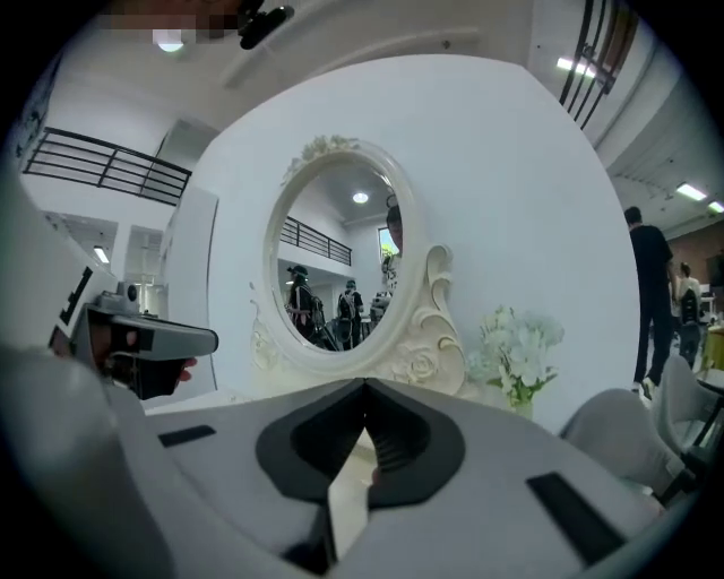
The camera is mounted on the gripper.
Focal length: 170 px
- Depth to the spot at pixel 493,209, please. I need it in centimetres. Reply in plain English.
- The spot at pixel 493,209 sits about 28.2 centimeters away.
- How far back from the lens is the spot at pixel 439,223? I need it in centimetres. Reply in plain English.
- 31.9 centimeters.
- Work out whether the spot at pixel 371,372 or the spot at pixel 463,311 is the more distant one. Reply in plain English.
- The more distant is the spot at pixel 371,372.
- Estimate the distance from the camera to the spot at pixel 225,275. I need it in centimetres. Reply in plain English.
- I'd say 67.5 centimeters.
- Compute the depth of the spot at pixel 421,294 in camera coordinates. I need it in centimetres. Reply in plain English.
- That's 32.0 centimeters.
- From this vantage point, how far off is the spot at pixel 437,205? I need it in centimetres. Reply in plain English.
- 32.2 centimeters or so.
